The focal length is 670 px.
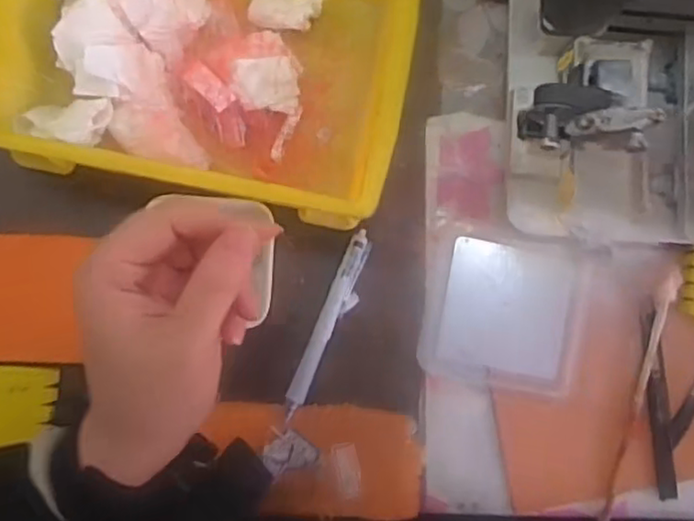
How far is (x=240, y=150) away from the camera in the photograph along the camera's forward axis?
438 millimetres

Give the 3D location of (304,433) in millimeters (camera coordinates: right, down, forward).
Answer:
(-27, 111, 430)

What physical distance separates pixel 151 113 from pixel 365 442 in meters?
0.25

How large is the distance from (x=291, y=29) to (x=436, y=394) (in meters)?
0.26

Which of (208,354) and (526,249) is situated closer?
(208,354)

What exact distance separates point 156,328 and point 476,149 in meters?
0.28

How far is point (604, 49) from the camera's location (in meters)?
0.44

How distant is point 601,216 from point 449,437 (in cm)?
18.0

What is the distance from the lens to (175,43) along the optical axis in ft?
1.44

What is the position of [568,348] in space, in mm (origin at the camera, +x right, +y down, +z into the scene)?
(152, 60, 457)

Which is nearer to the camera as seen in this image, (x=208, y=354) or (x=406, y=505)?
(x=208, y=354)

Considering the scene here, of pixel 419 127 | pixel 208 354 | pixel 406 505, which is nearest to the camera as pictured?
pixel 208 354

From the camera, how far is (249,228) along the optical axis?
0.895 feet

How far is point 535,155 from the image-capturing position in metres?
0.45

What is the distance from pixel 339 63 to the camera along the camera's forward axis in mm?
458

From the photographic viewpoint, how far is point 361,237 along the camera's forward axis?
0.45m

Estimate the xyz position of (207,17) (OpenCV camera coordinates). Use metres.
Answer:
(-0.093, -0.162, 0.445)

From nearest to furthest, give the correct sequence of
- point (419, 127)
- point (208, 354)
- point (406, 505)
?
point (208, 354)
point (406, 505)
point (419, 127)

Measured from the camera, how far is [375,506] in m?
0.42

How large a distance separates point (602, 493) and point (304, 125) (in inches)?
12.53

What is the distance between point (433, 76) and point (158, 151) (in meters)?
0.20

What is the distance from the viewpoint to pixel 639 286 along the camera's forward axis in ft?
1.51
